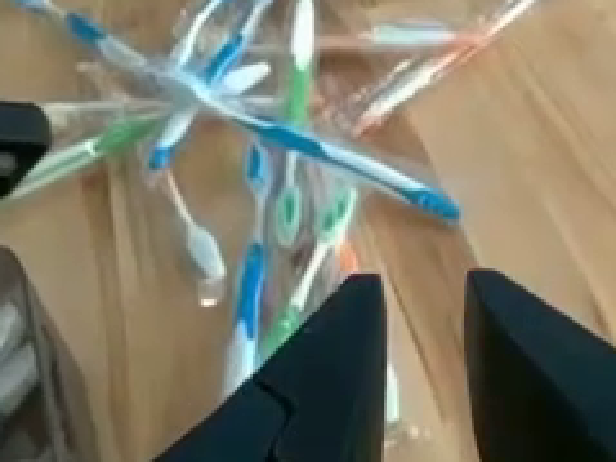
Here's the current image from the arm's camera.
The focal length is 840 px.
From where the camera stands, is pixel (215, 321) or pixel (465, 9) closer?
Pixel (215, 321), I think.
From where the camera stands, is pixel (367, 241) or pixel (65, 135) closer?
Pixel (367, 241), I think.
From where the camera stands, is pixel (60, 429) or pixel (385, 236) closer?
Pixel (60, 429), I think.
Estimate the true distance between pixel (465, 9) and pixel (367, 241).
Best guess: 7.3 inches.
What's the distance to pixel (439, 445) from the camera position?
Its depth is about 14.2 inches.
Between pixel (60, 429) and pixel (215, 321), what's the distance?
My estimate is 4.1 inches.
